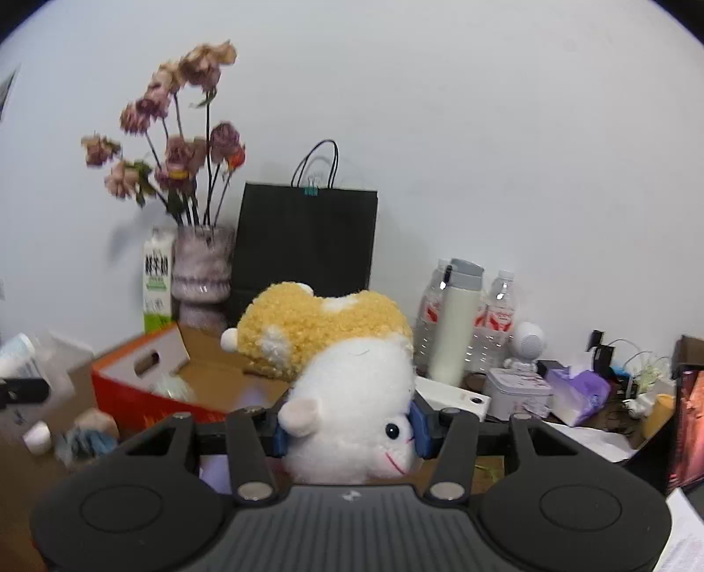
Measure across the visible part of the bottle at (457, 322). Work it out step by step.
Real span ~ 6.1 cm
Edges: (438, 319), (474, 325)
Span in the image = sqrt((474 - 438)**2 + (325 - 319)**2) = 36 px
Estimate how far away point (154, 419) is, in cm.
30.5
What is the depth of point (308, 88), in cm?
57.4
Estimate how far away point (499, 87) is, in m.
0.530
